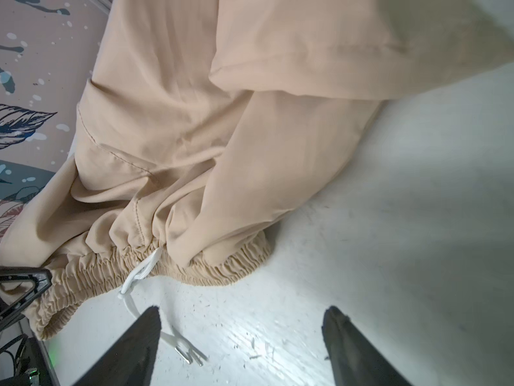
the fabric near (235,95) relative to the jaws, all three axes please
Answer in cm. Return JSON. Count right and up and forward as positive. Answer: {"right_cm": -0.3, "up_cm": 7.4, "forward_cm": 11.8}
